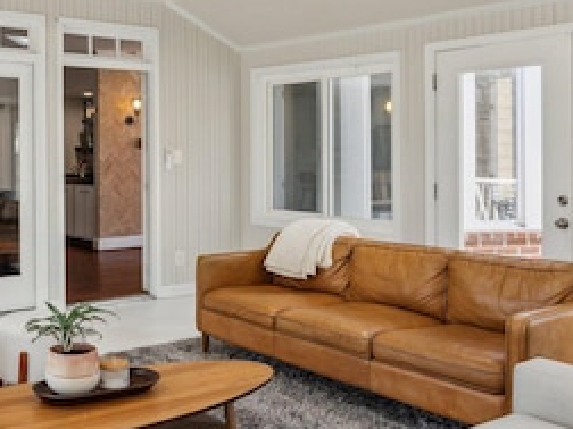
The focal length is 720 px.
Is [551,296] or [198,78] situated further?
[198,78]

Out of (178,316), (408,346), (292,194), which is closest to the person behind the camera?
(408,346)

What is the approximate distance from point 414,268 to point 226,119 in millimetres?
3262

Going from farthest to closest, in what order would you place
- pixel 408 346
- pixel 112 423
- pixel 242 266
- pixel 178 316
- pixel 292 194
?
pixel 292 194 > pixel 178 316 > pixel 242 266 > pixel 408 346 > pixel 112 423

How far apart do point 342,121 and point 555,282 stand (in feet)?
9.80

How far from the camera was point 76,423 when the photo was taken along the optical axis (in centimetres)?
242

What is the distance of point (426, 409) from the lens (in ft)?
12.1

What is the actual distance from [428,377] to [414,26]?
10.5ft

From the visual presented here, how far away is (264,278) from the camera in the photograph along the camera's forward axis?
508cm

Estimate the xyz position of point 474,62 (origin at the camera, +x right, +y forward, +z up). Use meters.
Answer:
(1.30, 5.58, 1.11)

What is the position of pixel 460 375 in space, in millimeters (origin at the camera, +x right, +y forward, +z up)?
(733, 3528, -710)

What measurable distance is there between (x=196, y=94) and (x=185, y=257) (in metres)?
1.57

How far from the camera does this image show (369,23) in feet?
20.0

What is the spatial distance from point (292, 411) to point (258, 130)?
148 inches

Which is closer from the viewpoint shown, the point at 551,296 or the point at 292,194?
the point at 551,296

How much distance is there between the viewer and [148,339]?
5166 mm

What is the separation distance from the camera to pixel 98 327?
5.44 meters

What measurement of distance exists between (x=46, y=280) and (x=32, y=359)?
274 cm

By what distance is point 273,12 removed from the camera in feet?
20.7

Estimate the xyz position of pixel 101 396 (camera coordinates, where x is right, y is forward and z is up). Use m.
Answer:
(-0.70, 2.67, -0.68)

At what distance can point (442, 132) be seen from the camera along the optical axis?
19.0 feet

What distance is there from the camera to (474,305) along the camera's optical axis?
13.4 feet

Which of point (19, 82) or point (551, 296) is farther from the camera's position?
point (19, 82)
